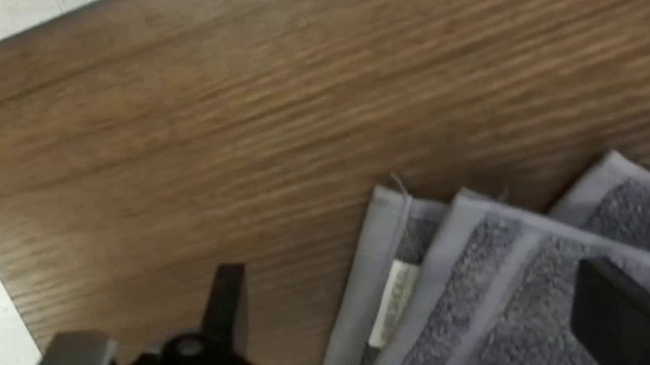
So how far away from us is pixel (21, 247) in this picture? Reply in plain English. 26.0 centimetres, roughly.
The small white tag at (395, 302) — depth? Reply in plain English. About 24.2 centimetres from the camera.
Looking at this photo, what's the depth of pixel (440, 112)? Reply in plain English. About 23.4 centimetres.
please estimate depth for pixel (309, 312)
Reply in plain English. I'd say 25.8 centimetres.
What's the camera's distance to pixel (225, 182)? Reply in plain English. 24.7 centimetres from the camera.
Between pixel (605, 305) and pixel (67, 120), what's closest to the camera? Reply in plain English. Pixel (605, 305) is the nearer one.
